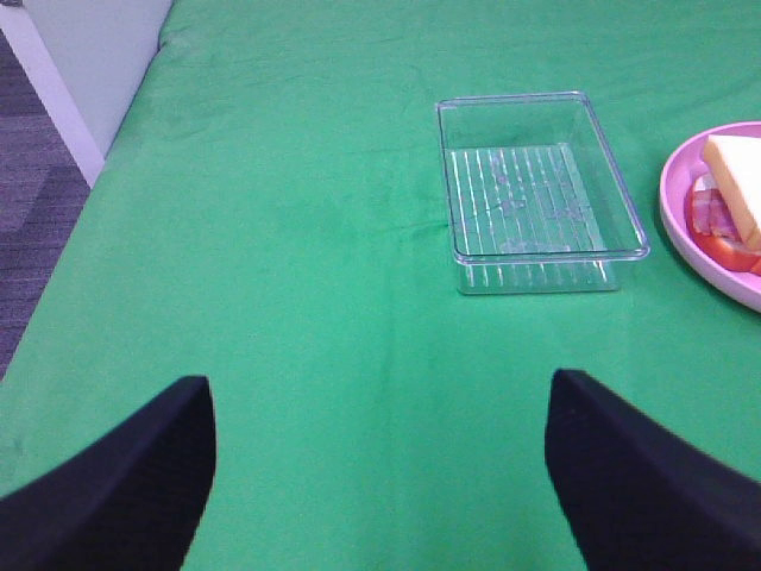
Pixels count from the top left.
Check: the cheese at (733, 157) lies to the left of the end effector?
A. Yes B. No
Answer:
B. No
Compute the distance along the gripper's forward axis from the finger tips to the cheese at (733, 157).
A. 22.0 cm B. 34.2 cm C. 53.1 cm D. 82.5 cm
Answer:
B. 34.2 cm
